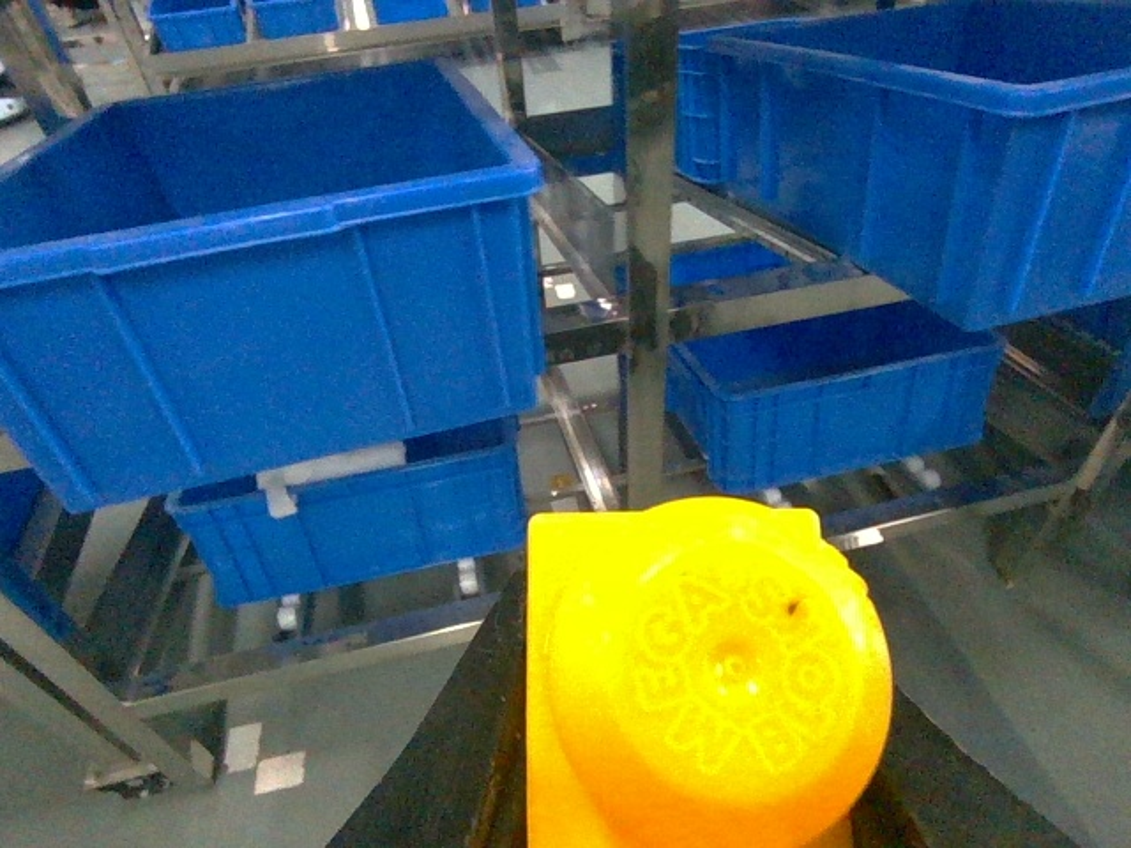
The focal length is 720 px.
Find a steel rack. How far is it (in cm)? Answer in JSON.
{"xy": [652, 267], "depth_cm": 61.7}
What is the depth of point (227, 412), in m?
0.447
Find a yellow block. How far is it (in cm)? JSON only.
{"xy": [707, 681], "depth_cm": 6.2}
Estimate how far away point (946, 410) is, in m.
1.045
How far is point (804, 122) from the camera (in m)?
0.683
